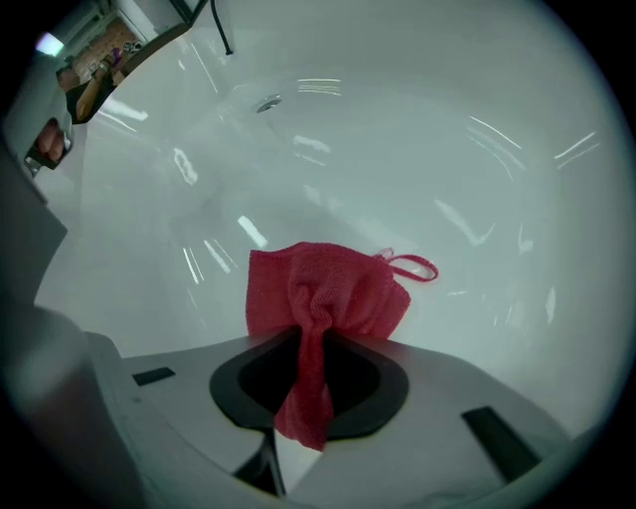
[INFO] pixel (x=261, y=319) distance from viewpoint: 10.6 cm.
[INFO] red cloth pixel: (x=323, y=291)
